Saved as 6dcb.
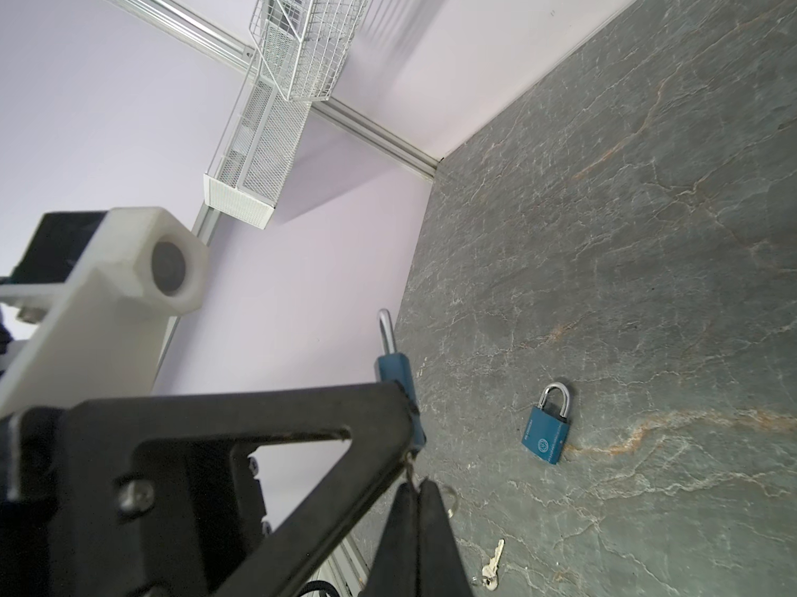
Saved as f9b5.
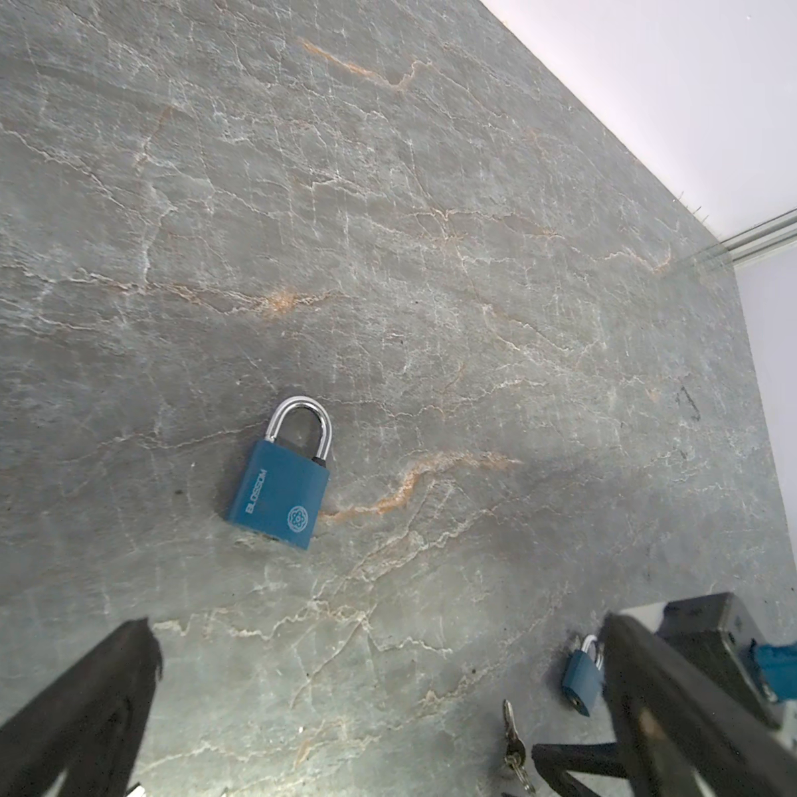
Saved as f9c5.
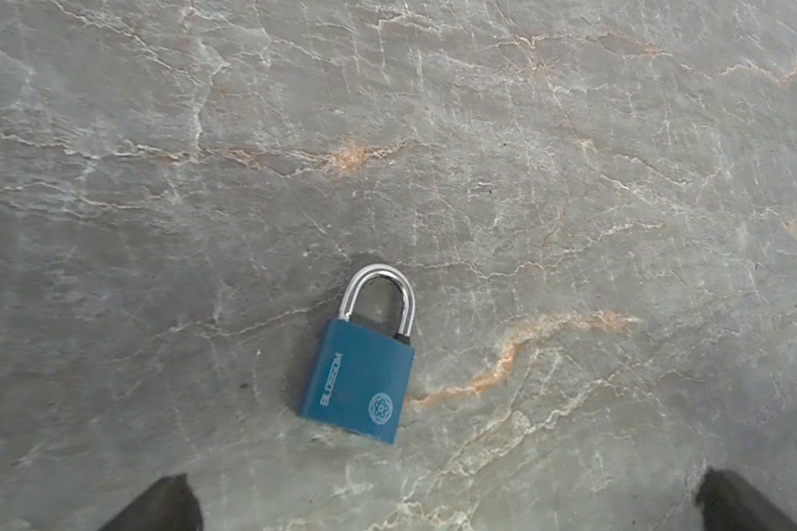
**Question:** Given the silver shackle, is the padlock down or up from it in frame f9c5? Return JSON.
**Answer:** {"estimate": "down"}

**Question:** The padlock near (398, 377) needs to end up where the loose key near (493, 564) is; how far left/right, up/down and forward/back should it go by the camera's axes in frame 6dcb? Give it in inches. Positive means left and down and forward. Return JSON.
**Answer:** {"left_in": -3.0, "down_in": 8.3, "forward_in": 9.1}

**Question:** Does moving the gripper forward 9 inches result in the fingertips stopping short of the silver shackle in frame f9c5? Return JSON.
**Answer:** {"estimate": false}

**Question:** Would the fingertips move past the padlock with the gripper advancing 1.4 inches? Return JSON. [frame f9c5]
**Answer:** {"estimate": false}

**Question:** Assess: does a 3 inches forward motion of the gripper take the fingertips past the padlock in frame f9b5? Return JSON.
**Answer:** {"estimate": false}

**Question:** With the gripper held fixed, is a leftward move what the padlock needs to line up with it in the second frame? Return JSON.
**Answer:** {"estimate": false}

